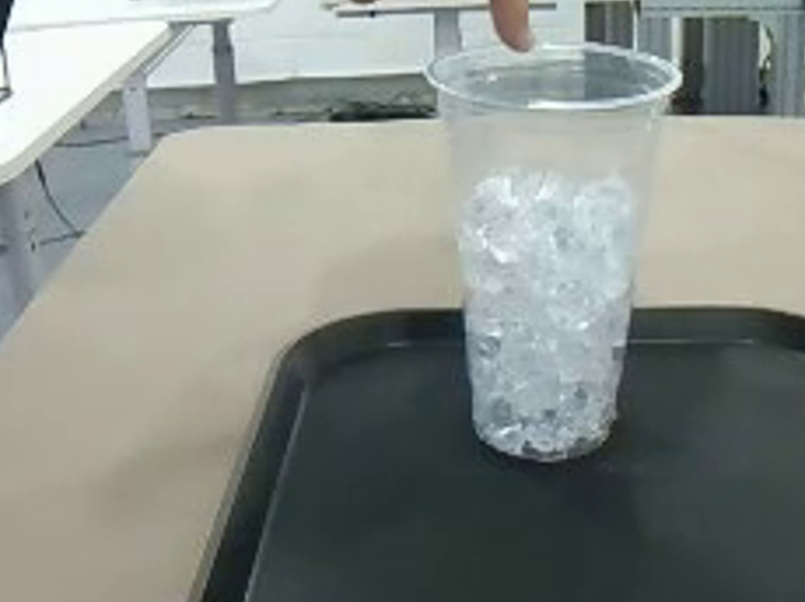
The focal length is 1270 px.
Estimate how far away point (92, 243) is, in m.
0.746
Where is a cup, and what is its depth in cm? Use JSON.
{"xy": [551, 131], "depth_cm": 41.8}
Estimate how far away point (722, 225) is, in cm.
70.5
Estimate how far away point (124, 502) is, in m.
0.485
